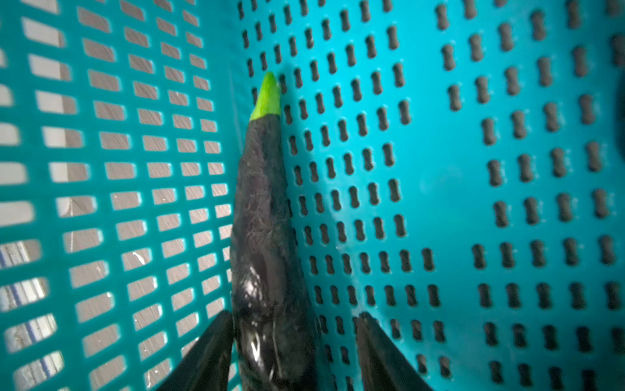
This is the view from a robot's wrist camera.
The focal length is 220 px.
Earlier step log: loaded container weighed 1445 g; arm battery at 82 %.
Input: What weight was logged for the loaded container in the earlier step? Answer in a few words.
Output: 1445 g
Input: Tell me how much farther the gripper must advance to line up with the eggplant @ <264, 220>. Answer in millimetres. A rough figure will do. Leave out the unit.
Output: 24
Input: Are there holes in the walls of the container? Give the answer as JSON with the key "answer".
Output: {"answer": "yes"}
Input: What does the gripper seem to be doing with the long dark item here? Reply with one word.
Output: Grasping
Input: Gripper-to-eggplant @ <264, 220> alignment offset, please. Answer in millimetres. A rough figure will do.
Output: left: 18; up: 34
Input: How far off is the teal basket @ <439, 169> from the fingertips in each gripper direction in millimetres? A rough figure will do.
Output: right: 58; up: 57; forward: 25
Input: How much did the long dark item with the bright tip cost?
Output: I can't tell its price from the photo.
